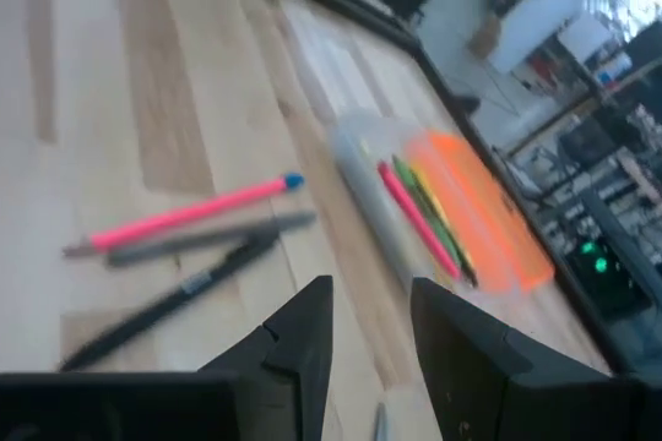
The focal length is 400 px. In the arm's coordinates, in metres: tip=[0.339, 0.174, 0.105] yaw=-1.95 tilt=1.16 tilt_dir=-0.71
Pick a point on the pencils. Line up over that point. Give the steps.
Pencils: at (188, 211)
Where the gripper would land: (197, 401)
Gap right in the picture ≈ -0.030 m
Gap up in the picture ≈ 0.104 m
Picture right, in the arm's axes = (cos(yaw), sin(yaw)) = (cos(-1.95), sin(-1.95)) = (-0.370, -0.929)
Picture up, in the arm's axes = (-sin(yaw), cos(yaw)) = (0.929, -0.370)
Move = gap right · picture right + gap up · picture up = -0.030 · (-0.370, -0.929) + 0.104 · (0.929, -0.370) = (0.108, -0.011) m
New position = tip + move = (0.339, 0.174) + (0.108, -0.011) = (0.447, 0.163) m
Distance to move = √(0.108² + (-0.011)²) = 0.109 m
Lined up to begin with (within 0.02 m)? 0.109 ≥ 0.02, so no
